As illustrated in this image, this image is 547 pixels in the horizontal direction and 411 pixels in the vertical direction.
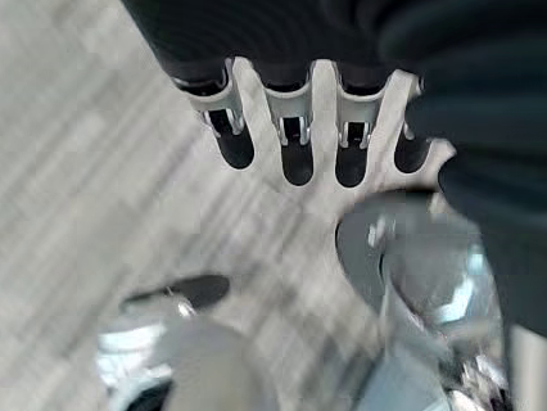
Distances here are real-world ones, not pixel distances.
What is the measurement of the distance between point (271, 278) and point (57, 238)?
339 millimetres

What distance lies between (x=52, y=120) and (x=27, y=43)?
110 millimetres

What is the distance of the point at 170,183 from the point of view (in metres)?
0.702

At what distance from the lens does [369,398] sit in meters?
0.748

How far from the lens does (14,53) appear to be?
2.127 ft

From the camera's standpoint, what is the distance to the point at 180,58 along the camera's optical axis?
0.099m

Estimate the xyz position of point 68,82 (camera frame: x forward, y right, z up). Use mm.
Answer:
(666, -299, 179)

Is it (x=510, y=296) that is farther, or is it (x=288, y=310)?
(x=288, y=310)

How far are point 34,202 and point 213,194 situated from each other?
10.01 inches

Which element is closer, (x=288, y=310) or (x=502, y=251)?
(x=502, y=251)

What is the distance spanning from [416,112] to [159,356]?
1.085ft

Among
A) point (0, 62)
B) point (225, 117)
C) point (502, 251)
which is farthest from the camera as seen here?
point (0, 62)

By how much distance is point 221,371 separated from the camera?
252mm

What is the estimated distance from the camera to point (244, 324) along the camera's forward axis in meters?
0.726

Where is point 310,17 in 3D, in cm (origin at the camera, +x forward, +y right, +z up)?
(7.5, 0.7, 3.3)

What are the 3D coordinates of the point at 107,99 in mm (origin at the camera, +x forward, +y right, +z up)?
(681, -251, 161)

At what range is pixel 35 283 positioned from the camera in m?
0.637

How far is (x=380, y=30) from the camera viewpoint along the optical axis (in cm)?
6.3

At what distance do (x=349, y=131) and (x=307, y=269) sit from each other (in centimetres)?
62.6

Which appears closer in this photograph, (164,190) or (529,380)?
(529,380)

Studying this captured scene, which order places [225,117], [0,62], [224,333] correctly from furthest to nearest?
[0,62]
[224,333]
[225,117]

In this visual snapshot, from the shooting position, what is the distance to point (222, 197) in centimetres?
72.7

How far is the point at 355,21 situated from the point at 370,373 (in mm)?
829
